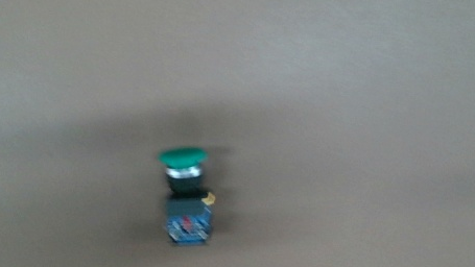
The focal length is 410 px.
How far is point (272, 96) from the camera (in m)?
0.334
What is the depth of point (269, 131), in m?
0.341
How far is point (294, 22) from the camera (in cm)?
32.1
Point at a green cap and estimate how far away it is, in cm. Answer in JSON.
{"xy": [183, 156], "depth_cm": 33.5}
